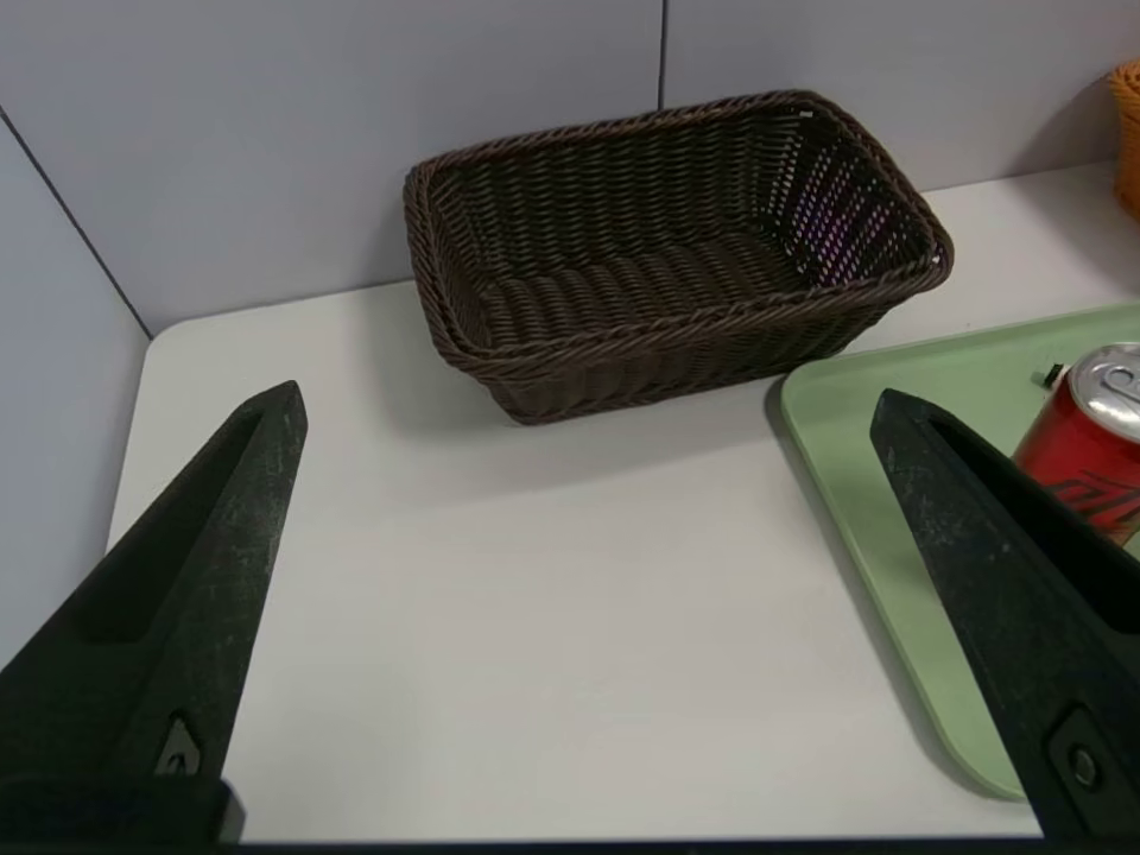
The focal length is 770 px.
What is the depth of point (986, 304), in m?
0.530
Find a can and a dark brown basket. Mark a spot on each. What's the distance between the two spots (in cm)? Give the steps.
Can: pixel (1131, 425), depth: about 28.1 cm
Dark brown basket: pixel (660, 253), depth: about 57.7 cm
Offset across the image: about 18.2 cm
Depth offset = 57.7 - 28.1 = 29.6 cm
Straight-line distance = sqrt(offset across the image^2 + depth offset^2) = sqrt(18.2^2 + 29.6^2) = 34.7 cm
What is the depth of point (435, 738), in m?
0.381
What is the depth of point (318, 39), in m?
0.452
